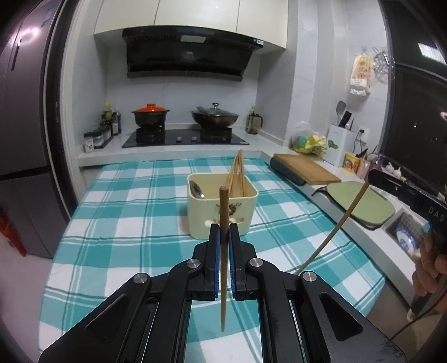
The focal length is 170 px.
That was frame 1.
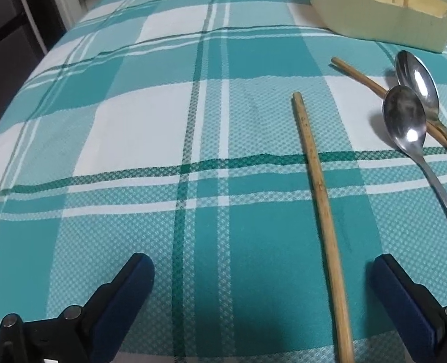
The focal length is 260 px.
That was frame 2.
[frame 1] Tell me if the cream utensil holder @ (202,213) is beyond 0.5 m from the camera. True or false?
False.
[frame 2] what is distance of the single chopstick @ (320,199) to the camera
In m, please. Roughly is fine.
0.12
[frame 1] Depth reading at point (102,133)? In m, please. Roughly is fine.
0.81
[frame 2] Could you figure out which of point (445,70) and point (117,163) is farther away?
point (445,70)
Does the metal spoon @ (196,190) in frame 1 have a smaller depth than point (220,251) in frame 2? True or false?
False.
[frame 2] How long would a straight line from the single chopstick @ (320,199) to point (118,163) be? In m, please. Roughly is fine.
0.12
